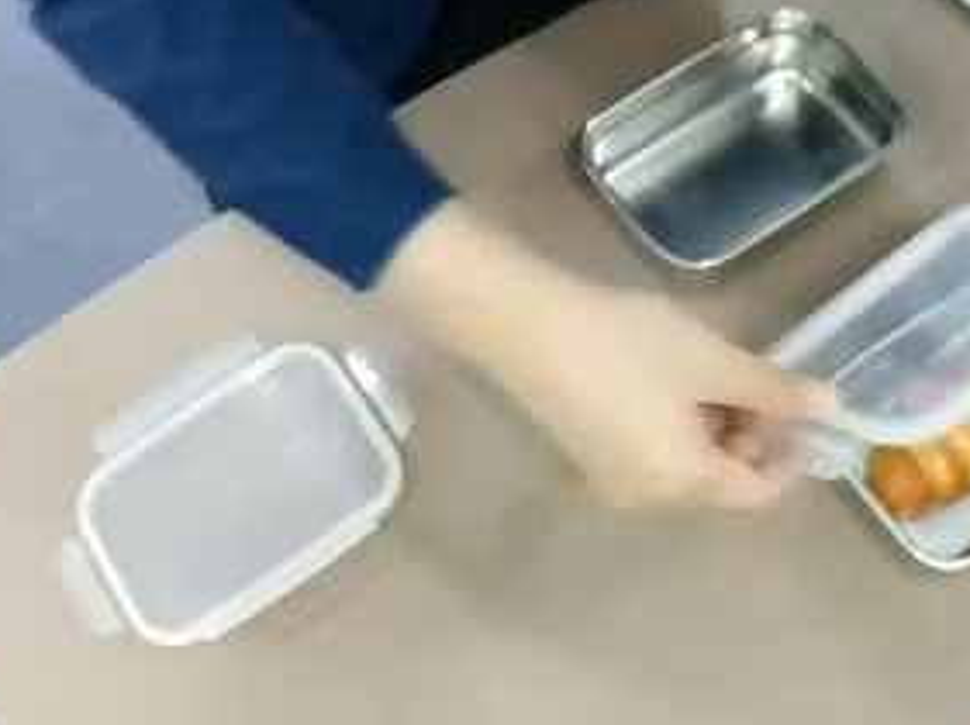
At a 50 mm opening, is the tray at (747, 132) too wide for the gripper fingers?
Yes

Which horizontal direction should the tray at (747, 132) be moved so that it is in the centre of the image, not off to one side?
Left

